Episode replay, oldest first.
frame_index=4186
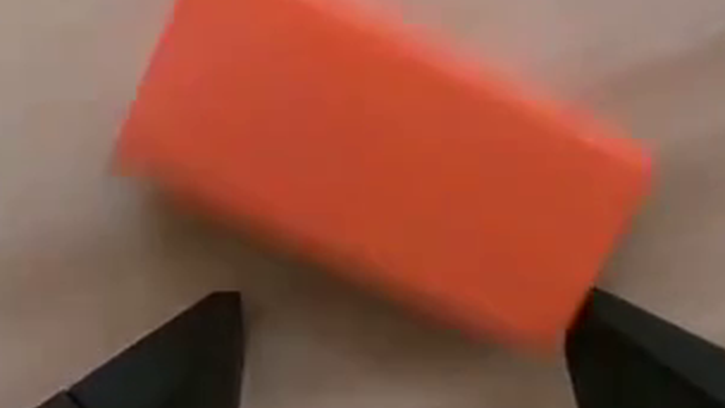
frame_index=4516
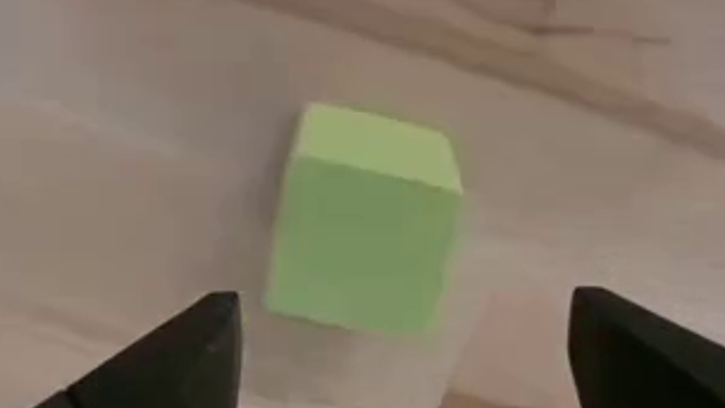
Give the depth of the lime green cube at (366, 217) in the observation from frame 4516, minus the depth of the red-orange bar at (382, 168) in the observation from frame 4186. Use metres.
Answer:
0.037m
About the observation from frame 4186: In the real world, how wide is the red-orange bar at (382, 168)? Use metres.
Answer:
About 0.029m
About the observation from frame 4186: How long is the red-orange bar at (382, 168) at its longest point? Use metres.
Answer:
About 0.058m
